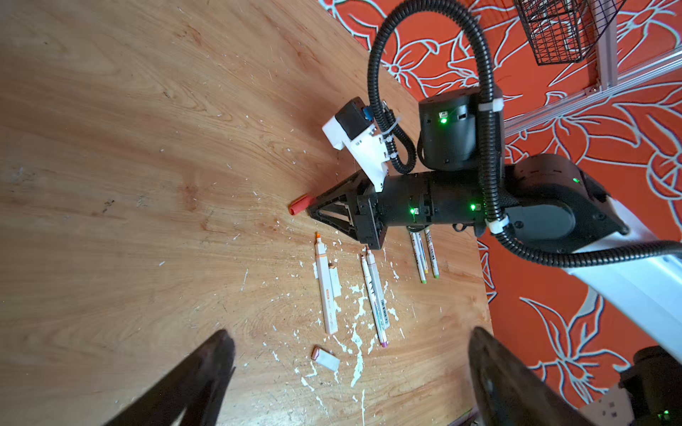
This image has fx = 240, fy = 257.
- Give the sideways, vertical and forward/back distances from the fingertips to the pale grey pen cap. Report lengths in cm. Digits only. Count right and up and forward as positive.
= (-2.1, -19.9, 12.0)
